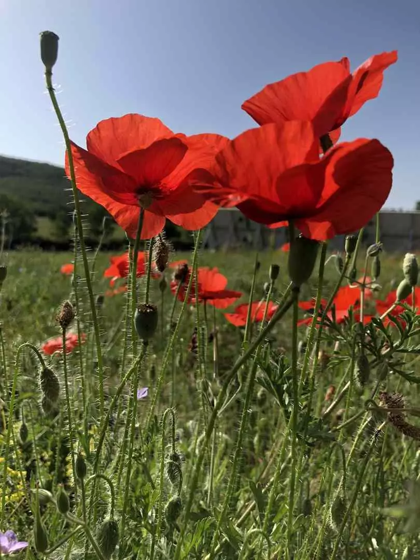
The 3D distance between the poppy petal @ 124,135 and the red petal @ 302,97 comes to 9.7 centimetres.
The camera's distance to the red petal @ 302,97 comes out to 28.6 centimetres.
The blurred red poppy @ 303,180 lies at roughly 25.8 centimetres from the camera.
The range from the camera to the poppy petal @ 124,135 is 34.3 centimetres.
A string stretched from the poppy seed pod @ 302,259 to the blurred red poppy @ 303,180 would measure 2.9 centimetres.
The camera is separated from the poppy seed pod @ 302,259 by 25.6 centimetres.
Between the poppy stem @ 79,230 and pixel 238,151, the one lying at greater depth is the poppy stem @ 79,230.
